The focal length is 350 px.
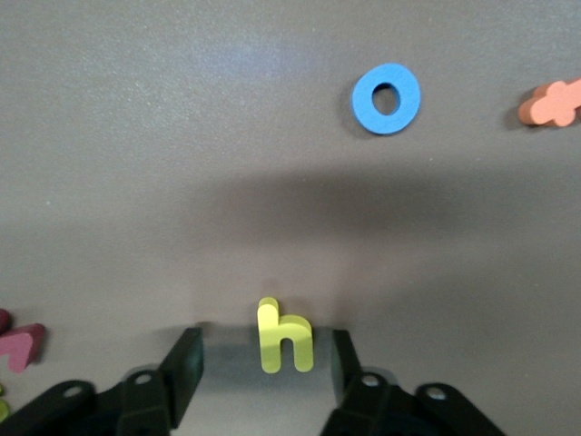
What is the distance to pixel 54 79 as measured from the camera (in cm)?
13.5

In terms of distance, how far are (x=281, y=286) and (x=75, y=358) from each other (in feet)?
0.337

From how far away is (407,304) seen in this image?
155 mm

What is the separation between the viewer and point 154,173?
14.3 centimetres

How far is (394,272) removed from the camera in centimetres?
15.1

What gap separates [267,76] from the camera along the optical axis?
13.4cm

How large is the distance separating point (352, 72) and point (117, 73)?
0.091 metres

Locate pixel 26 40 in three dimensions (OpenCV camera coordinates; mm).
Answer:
(-101, -68, 132)

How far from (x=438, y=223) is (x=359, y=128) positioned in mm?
52

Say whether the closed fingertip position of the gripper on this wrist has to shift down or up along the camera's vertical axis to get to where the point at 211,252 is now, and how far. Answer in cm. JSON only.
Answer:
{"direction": "up", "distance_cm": 4.6}

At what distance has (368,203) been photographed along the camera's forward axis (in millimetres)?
145

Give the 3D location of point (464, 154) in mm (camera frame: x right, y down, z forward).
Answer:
(69, -26, 140)

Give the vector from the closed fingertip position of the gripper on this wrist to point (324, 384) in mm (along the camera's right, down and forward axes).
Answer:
(26, 18, 0)

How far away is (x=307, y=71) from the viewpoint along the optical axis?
134mm

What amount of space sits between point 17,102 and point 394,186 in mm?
154

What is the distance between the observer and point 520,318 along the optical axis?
0.511 feet

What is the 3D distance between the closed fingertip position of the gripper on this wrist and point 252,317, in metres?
0.019

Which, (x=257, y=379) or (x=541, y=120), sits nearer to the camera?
(x=541, y=120)

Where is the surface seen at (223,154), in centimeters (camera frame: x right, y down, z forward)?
(-2.8, -2.6, 14.1)

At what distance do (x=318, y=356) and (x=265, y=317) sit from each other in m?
0.034

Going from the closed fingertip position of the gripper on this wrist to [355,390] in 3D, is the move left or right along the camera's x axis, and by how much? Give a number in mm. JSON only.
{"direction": "right", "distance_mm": 30}

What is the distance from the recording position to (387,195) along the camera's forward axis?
14.4cm

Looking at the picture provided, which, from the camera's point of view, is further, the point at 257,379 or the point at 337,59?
the point at 257,379

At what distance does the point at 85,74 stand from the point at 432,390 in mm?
166

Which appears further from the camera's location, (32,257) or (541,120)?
(32,257)
